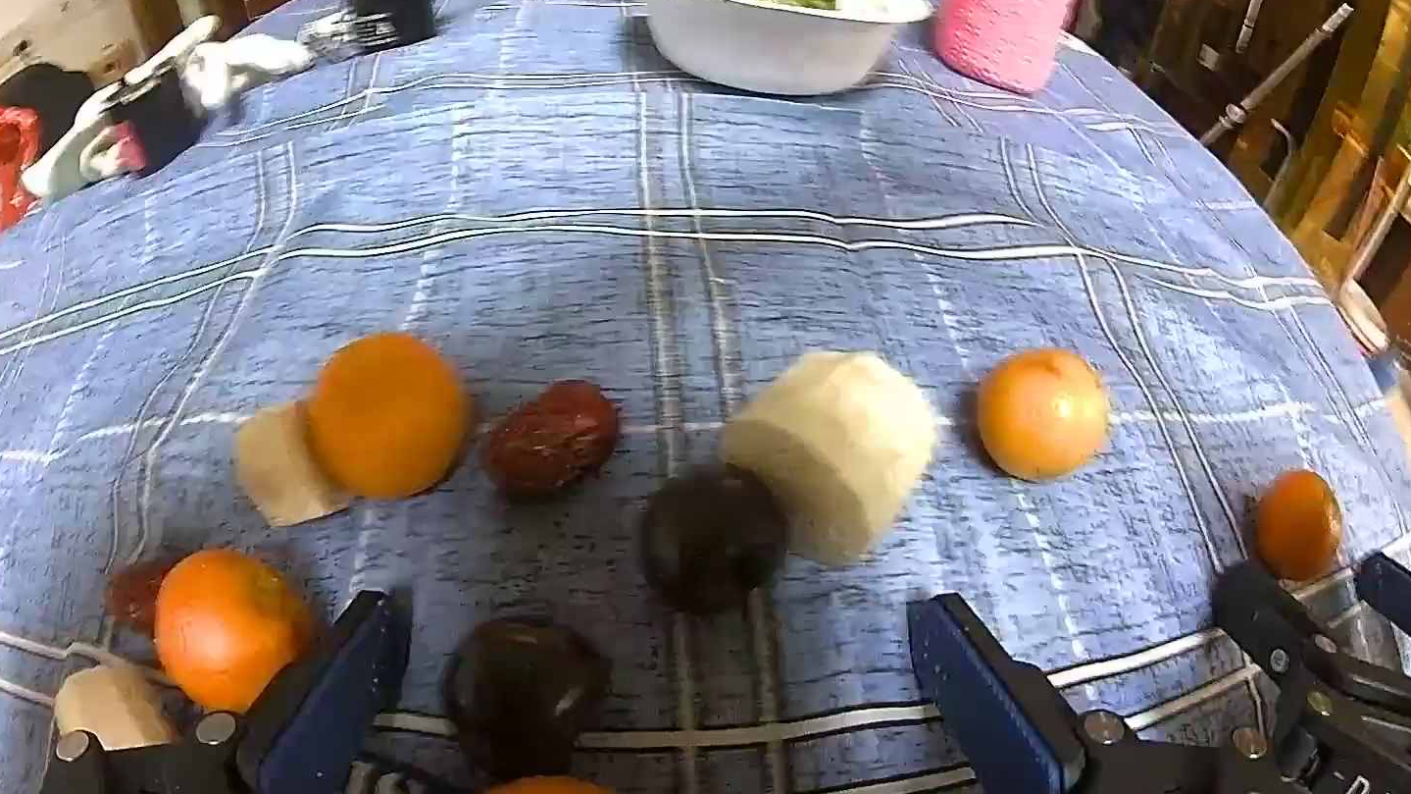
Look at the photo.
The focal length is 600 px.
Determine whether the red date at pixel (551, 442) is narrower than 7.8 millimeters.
No.
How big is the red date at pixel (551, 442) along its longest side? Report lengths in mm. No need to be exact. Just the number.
29
